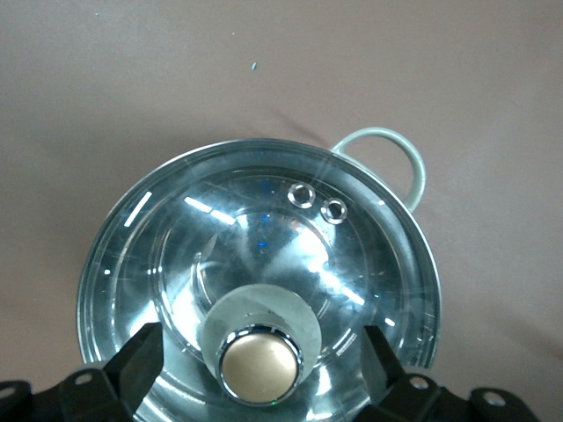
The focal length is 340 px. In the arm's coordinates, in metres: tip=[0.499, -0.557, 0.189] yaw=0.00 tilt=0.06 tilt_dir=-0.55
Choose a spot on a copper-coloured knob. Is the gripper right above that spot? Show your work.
Copper-coloured knob: at (260, 364)
Where the gripper would land: (263, 339)
Gap right in the picture ~ -0.002 m
Gap up in the picture ~ -0.013 m
Picture right, in the arm's axes = (cos(yaw), sin(yaw)) = (cos(0.00), sin(0.00)) = (1.000, 0.000)
Picture up, in the arm's axes = (-sin(yaw), cos(yaw)) = (0.000, 1.000)
Move = gap right * picture right + gap up * picture up = -0.002 * (1.000, 0.000) + (-0.013) * (0.000, 1.000) = (-0.002, -0.013) m
Target = tip + move = (0.499, -0.557) + (-0.002, -0.013) = (0.497, -0.570) m
Distance to move = sqrt((-0.002)**2 + (-0.013)**2) = 0.013 m
Lined up (within 0.02 m)? 0.013 < 0.02, so yes
